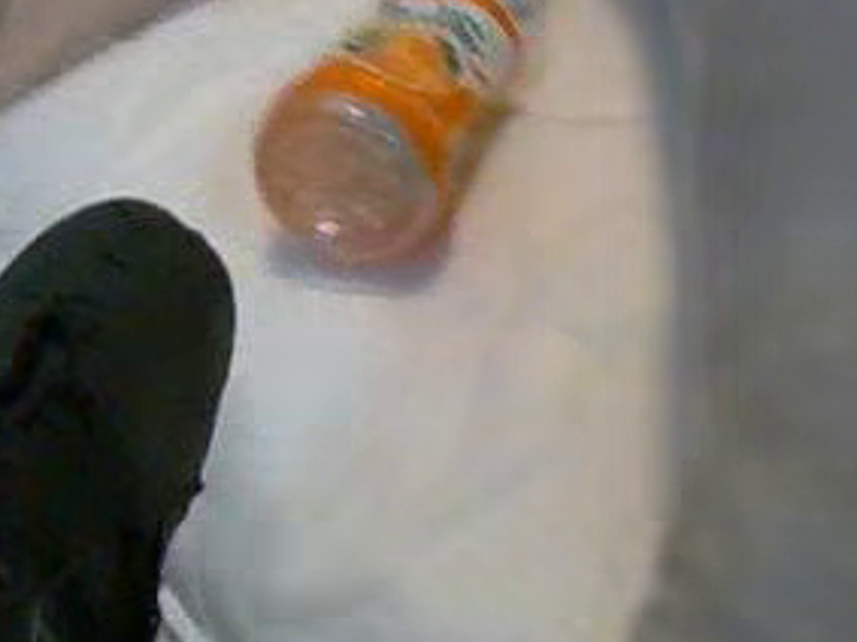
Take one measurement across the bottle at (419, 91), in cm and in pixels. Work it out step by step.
Real size ≈ 5.3 cm
Edge pixels: (334, 48), (488, 126)
Size in the image = sqrt((488 - 334)^2 + (126 - 48)^2) = 173 px
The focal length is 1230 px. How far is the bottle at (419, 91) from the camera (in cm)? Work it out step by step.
Distance = focal length * real size / size in the image = 1230 * 5.3 / 173 = 37.7 cm
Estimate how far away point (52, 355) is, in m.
0.075
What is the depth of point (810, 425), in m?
0.207
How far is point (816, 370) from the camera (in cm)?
21.0
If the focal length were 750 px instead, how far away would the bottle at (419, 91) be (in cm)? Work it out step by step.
Distance = focal length * real size / size in the image = 750 * 5.3 / 173 = 23.0 cm
